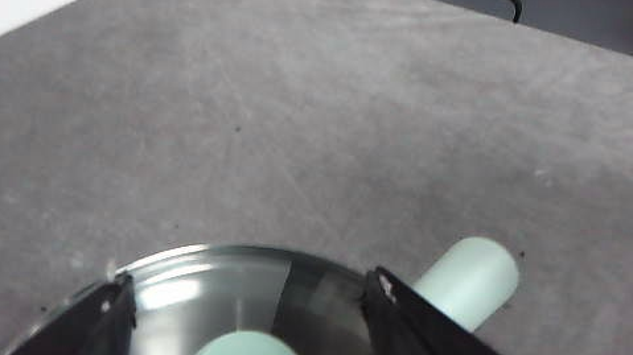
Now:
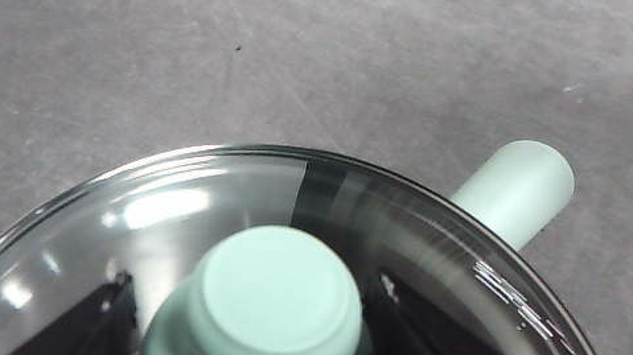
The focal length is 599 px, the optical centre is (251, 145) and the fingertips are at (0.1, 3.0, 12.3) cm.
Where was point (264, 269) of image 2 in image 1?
out of view
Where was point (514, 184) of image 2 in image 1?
[467, 275]
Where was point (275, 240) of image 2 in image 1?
[252, 345]
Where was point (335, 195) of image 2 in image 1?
[314, 290]
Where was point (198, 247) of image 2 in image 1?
[196, 331]
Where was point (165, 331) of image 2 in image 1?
out of view
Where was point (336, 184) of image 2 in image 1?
[315, 280]
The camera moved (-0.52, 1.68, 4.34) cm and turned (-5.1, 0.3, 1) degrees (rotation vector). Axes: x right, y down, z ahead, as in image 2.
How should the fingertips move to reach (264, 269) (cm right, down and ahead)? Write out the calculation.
Match in image 1: out of view, so can't triangulate
Depth ≈ 10.7 cm
Right of the camera = (x − centre x) × depth / focal length = (264 − 251) × 10.7 / 599 = 0.2 cm
Down from the camera = (y − centre y) × depth / focal length = (269 − 145) × 10.7 / 599 = 2.2 cm
Offset = (right, down, depth) − fingertips = (0.2, 2.2, 10.7) − (0.1, 3.0, 12.3) = (0.1, -0.8, -1.6) cm
Between the fingers? maybe
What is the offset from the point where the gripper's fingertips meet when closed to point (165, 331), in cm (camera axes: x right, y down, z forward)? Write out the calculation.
Match in image 1: out of view, so can't triangulate
Depth ≈ 11.5 cm
Right of the camera = (x − centre x) × depth / focal length = (165 − 251) × 11.5 / 599 = -1.7 cm
Down from the camera = (y − centre y) × depth / focal length = (331 − 145) × 11.5 / 599 = 3.6 cm
Offset = (right, down, depth) − fingertips = (-1.7, 3.6, 11.5) − (0.1, 3.0, 12.3) = (-1.8, 0.6, -0.8) cm
Between the fingers? yes
